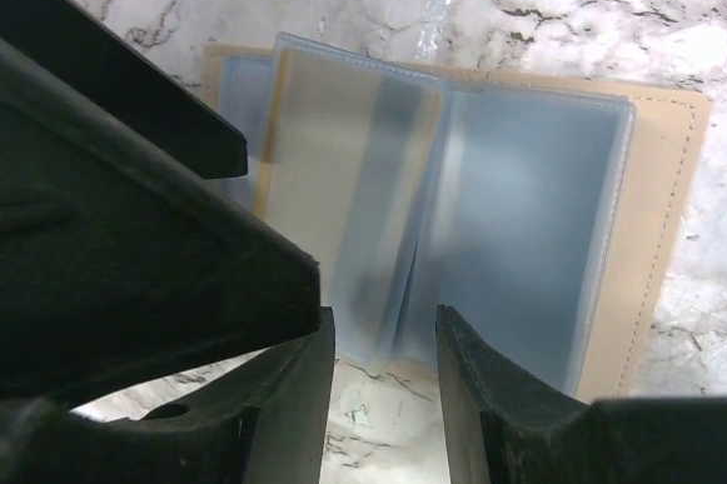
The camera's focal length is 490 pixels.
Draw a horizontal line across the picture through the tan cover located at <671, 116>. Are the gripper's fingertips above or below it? The gripper's fingertips appear below the tan cover located at <671, 116> in the picture.
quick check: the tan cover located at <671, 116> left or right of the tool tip I'd say right.
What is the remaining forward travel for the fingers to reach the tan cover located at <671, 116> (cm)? Roughly 3 cm.
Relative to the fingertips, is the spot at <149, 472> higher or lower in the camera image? In the camera image, the spot at <149, 472> appears lower than the fingertips.
